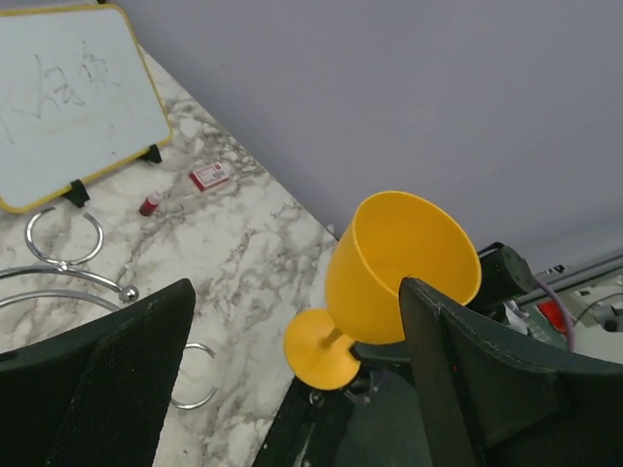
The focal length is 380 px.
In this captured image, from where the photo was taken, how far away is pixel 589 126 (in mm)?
606

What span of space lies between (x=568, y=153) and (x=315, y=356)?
23.03 inches

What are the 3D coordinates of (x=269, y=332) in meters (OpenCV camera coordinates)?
(-0.077, 0.157, 0.639)

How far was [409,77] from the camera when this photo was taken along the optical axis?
0.662 meters

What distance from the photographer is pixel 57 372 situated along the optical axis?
6.8cm

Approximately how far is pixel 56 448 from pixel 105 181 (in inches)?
23.23

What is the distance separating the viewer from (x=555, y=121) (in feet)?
2.032

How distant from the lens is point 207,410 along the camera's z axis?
51.9 cm

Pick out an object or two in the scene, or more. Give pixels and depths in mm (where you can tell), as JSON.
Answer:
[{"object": "yellow glass", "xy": [399, 273]}, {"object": "whiteboard", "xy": [68, 97], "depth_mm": 507}]

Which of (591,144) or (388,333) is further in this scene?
(591,144)

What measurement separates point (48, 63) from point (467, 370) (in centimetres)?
60.6

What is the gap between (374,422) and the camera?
68.3cm

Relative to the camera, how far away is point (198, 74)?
2.646 feet

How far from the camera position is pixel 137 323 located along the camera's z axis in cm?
9.9

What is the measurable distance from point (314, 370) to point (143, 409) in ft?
0.771

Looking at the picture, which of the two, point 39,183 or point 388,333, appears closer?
point 388,333

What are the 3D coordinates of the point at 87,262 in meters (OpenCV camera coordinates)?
(-0.306, 0.032, 0.508)

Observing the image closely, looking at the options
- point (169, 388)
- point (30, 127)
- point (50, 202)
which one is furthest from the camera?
point (50, 202)
